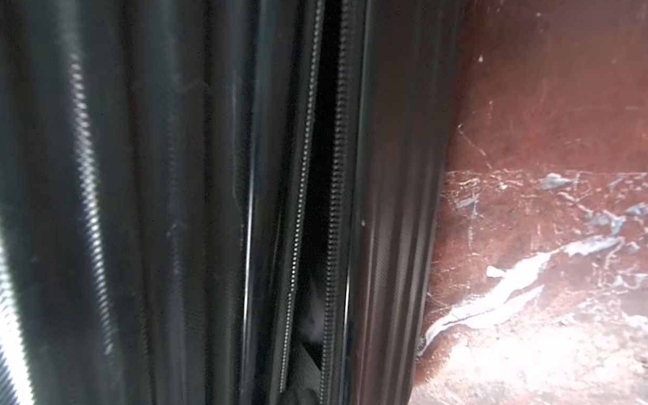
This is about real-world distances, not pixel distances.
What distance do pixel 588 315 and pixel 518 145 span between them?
85mm

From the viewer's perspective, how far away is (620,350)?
181 millimetres

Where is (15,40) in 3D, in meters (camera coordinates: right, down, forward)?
(-0.053, -0.026, 0.057)

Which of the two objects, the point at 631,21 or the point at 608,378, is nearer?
the point at 631,21

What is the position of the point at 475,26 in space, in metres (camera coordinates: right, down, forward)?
(0.079, -0.087, 0.198)

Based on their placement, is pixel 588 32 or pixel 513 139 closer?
pixel 588 32

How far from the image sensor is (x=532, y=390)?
207 mm

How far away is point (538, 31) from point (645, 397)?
0.551 feet

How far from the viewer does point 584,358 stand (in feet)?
0.62

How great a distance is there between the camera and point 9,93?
5.8 centimetres

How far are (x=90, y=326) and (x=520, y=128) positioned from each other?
201mm

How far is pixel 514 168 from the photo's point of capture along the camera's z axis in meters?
0.20

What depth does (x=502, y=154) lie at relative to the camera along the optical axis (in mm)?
199

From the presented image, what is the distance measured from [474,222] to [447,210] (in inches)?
0.63

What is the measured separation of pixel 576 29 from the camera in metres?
0.17

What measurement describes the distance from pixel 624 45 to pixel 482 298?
5.16 inches

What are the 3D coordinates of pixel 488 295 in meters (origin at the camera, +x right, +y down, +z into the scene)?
(0.093, 0.050, 0.214)

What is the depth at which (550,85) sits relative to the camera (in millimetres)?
182

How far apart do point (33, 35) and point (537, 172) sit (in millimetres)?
206

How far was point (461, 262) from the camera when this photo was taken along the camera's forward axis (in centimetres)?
22.0
